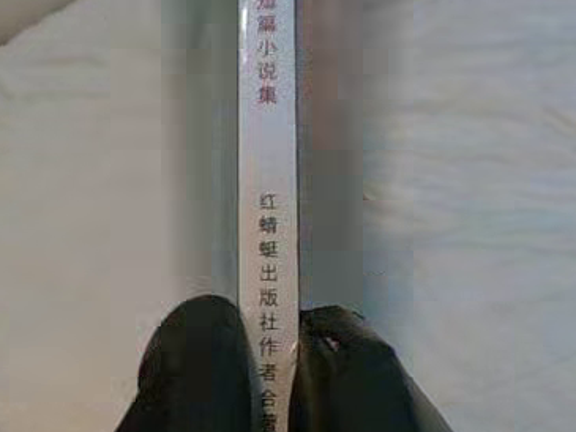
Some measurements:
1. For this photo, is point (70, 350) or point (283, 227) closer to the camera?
point (283, 227)
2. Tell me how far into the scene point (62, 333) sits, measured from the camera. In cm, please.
38.3
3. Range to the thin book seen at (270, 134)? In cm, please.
9.5
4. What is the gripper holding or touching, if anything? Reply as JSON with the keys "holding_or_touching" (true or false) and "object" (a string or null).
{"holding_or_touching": true, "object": "book"}
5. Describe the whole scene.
A thin book with Chinese writing on its pale spine stands upright in the center of the view, between two dark gripper fingers at the bottom. The top characters are reddish and the lower ones are dark. The background is a plain, pale, slightly wrinkled surface.
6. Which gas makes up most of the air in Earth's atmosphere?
Nitrogen
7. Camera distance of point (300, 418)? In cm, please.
8.3
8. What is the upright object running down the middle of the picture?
It is a book seen from its spine, with Chinese characters printed on it.
